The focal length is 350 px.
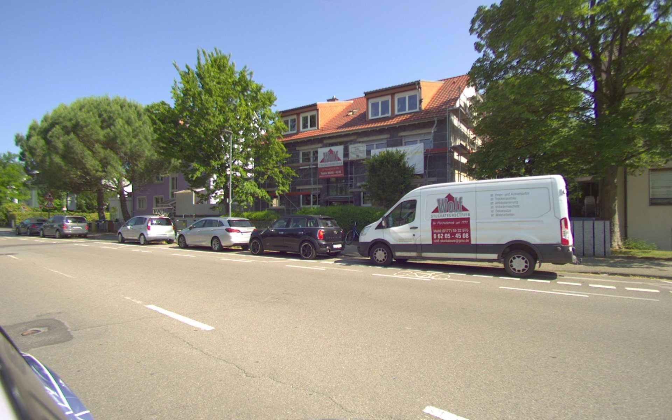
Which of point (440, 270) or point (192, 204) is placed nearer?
point (440, 270)

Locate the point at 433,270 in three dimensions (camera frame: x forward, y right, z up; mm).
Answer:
(9888, 2901, -1685)

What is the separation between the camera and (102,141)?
25.7 m

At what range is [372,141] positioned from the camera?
23.1 metres

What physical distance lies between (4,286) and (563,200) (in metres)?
12.6

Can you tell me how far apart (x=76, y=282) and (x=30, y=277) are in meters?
1.83

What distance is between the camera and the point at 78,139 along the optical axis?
2625 centimetres

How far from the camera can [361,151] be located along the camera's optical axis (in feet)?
73.4

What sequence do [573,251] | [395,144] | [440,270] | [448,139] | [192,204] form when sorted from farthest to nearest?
[192,204] → [395,144] → [448,139] → [440,270] → [573,251]

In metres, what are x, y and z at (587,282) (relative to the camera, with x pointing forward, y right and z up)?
(7.91, 5.81, -1.62)

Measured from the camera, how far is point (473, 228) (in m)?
9.15

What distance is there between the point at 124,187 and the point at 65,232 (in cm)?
695

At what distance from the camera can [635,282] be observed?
7834mm

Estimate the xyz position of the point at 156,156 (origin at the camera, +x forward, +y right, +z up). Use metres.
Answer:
(27.49, -13.72, 4.03)

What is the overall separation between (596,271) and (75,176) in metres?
30.9

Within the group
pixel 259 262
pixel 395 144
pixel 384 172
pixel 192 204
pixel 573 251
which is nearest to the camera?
pixel 573 251

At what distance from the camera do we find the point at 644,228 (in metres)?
15.5

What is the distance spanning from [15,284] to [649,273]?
1491 cm

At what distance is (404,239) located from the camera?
10.2 meters

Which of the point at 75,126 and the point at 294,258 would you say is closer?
the point at 294,258

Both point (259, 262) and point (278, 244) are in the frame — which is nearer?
point (259, 262)

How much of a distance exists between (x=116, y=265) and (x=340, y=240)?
722 cm

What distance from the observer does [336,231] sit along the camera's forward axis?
12522 millimetres
